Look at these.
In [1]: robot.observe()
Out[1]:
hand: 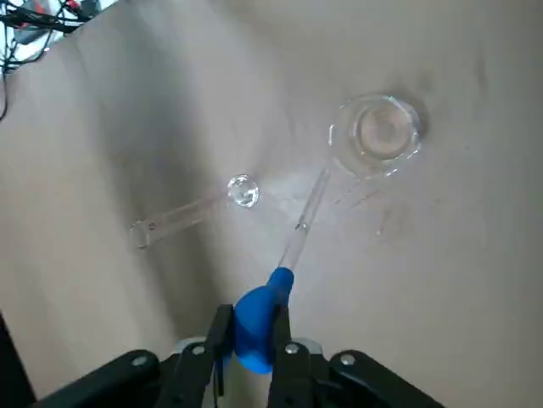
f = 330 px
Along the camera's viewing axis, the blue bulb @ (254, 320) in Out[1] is 14.1 cm out.
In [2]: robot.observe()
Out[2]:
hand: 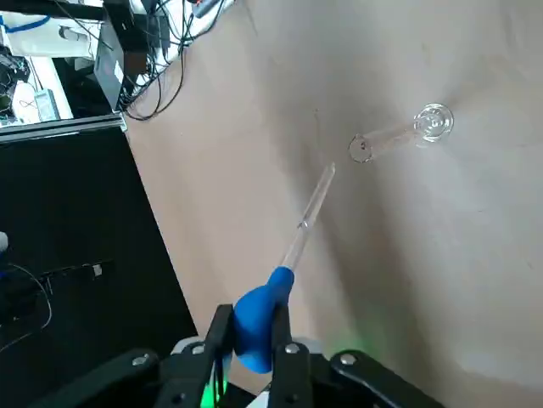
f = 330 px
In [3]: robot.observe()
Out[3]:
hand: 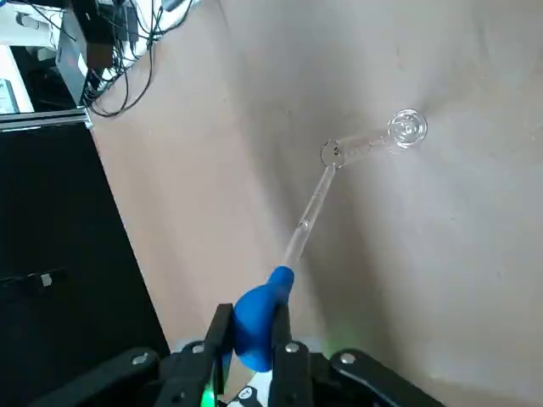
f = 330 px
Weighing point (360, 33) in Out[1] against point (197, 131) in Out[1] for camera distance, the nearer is point (360, 33) in Out[1].
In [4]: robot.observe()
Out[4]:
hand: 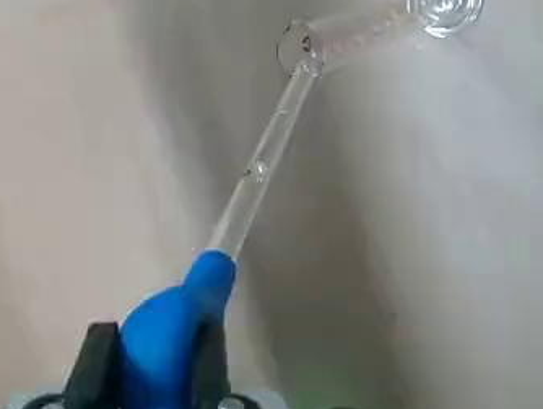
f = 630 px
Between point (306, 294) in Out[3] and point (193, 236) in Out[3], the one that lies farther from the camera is point (193, 236) in Out[3].
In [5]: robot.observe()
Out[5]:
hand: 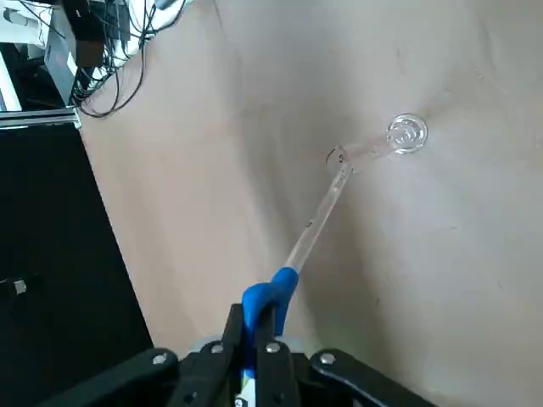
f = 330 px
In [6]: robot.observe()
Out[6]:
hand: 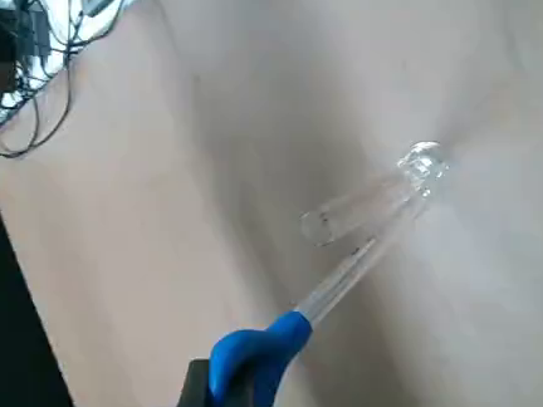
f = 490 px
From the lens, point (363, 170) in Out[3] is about 59.4 cm away.
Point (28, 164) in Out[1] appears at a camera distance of 87.3 cm.
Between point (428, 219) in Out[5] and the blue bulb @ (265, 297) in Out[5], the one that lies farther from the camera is point (428, 219) in Out[5].
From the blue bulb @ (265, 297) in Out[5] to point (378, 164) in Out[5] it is 45.0 cm.
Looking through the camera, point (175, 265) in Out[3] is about 115.7 cm away.
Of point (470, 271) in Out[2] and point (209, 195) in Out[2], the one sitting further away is point (209, 195) in Out[2].
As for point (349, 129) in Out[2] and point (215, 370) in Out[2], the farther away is point (349, 129) in Out[2].
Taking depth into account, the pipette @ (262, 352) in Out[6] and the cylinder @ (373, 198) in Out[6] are 32.2 cm apart.
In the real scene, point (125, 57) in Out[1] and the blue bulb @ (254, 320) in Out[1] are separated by 65.4 cm, point to point.
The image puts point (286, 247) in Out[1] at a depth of 57.8 cm.
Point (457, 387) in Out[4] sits 65.5 cm from the camera.
